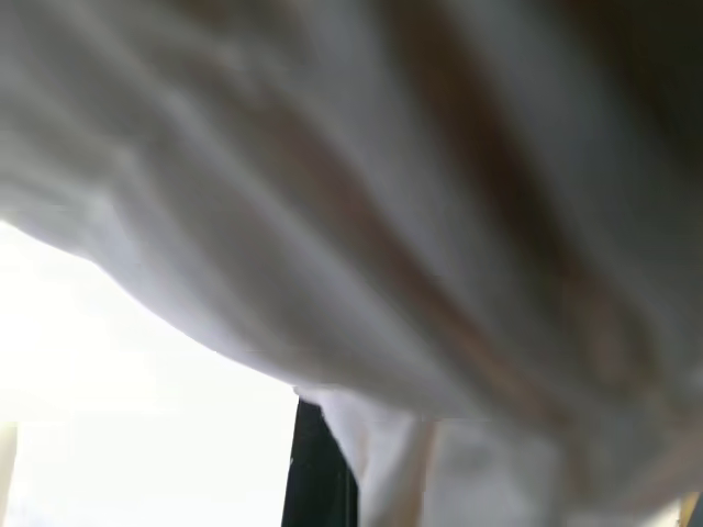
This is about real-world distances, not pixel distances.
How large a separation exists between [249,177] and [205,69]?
0.062 ft

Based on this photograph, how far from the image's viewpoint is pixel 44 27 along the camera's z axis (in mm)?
71

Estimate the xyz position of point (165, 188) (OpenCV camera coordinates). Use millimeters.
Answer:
(-34, -14, 81)

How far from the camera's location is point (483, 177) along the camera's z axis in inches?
2.77

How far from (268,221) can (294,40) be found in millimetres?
30

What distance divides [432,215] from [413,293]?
15 millimetres

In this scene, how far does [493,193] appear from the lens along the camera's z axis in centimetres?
7.1

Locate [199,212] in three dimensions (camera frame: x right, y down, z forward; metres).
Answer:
(-0.027, -0.010, 0.080)

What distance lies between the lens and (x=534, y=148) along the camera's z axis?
6.8cm

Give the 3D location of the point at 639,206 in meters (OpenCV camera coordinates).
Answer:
(0.047, -0.009, 0.069)

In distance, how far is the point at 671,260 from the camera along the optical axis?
0.232ft

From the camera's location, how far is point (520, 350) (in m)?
0.08

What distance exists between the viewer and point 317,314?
0.269 ft

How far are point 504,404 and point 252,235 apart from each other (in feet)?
0.19

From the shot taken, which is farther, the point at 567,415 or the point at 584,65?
the point at 567,415

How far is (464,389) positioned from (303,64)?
6.5cm

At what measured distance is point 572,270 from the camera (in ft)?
0.25

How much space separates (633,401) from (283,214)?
77 mm

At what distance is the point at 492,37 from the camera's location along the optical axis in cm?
6.2
